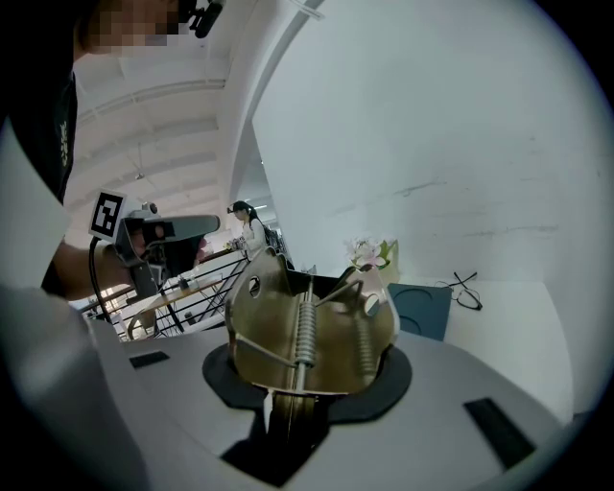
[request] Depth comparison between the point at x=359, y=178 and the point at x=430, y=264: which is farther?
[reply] the point at x=359, y=178
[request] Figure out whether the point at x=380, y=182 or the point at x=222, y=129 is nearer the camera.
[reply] the point at x=380, y=182
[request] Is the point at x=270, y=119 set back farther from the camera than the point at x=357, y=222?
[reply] yes
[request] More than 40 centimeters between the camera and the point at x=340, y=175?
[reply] yes
